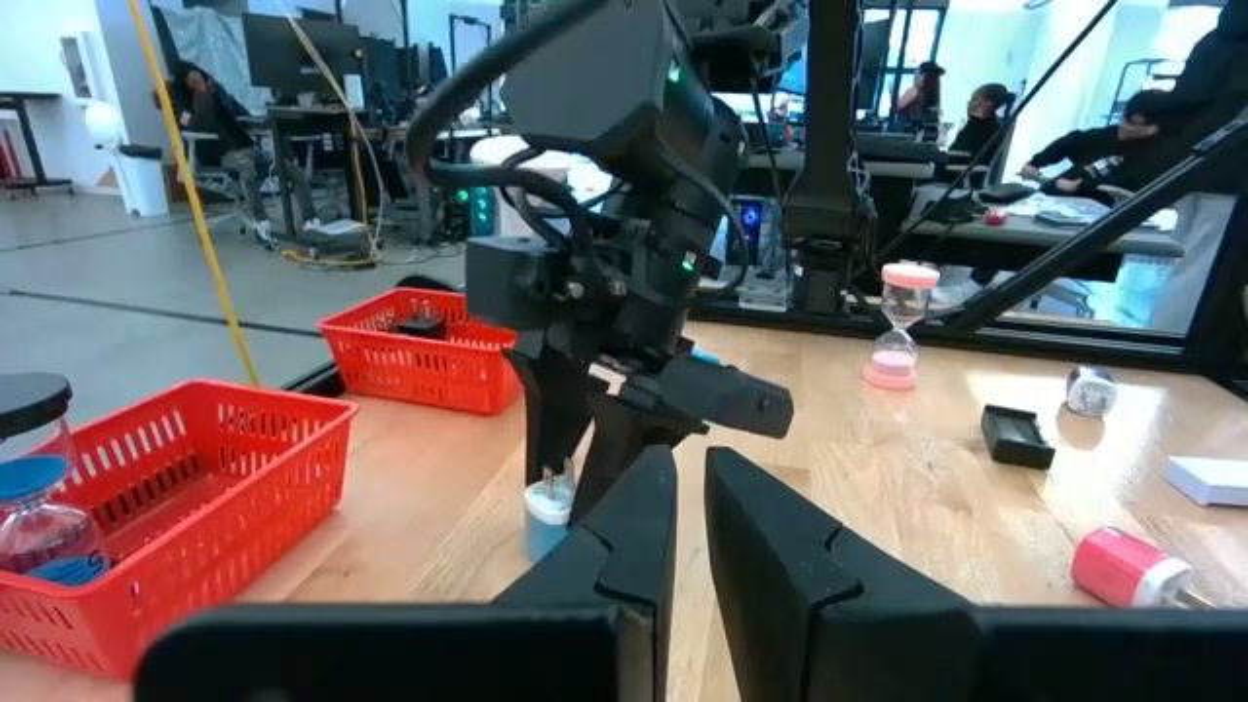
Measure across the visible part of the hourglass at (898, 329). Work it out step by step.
Physical size ~ 10.5 cm
Edge pixels: (886, 389), (913, 263)
Apparent size = sqrt((913 - 886)**2 + (389 - 263)**2) = 129 px
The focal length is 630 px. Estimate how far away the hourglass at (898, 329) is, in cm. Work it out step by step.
Depth = focal length * physical size / apparent size = 630 * 10.5 / 129 = 51.3 cm
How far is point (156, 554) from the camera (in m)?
0.225
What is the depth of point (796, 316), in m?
0.663
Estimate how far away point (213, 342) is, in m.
2.743
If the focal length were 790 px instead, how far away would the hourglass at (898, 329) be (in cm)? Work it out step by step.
Depth = focal length * physical size / apparent size = 790 * 10.5 / 129 = 64.3 cm
